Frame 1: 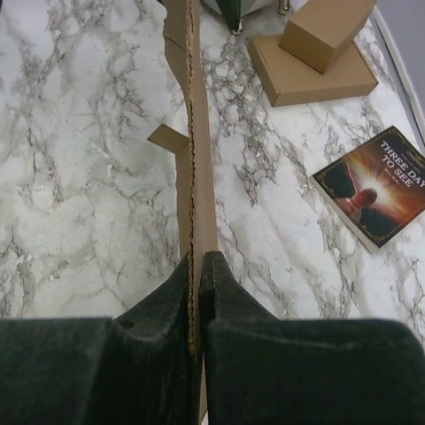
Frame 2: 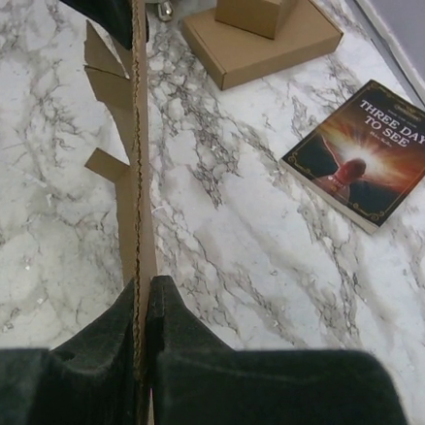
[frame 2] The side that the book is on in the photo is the right.
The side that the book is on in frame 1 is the right.
